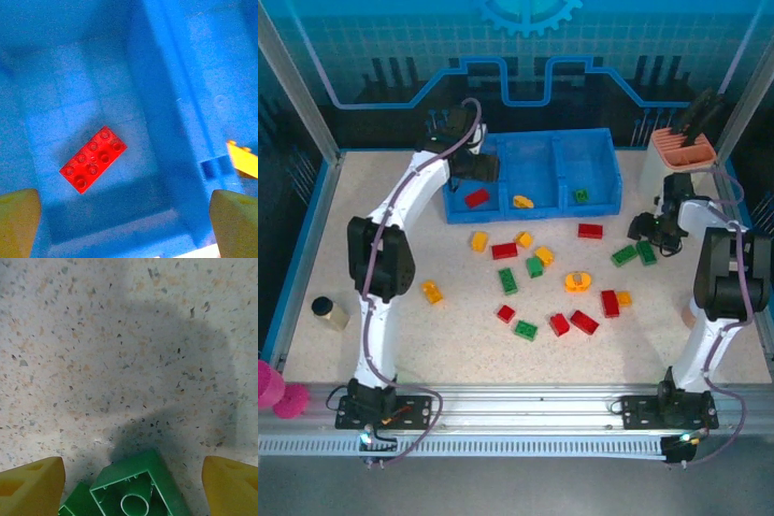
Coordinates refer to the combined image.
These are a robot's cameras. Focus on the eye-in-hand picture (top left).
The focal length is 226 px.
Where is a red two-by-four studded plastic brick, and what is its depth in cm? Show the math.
Position in the image: (93, 159)
Edge pixels: (70, 183), (117, 136)
Size in the image = sqrt((117 - 70)^2 + (183 - 136)^2) = 66 px
Real size: about 6.3 cm
Depth = focal length * real size / size in the image = 226 * 6.3 / 66 = 21.6 cm
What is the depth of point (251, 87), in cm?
25.8
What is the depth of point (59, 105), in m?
0.244
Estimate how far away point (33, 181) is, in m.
0.222
